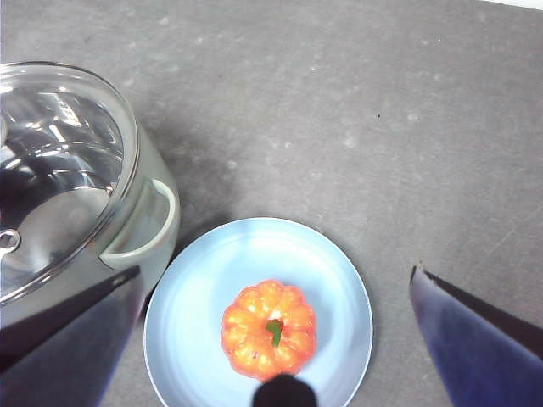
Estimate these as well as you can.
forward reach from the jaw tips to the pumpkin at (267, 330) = 128 millimetres
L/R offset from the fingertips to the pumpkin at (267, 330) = left: 8 millimetres
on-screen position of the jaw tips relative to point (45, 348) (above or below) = above
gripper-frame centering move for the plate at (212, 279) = left: 65 millimetres / down: 137 millimetres
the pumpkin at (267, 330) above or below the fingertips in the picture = below
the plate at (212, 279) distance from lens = 382 millimetres
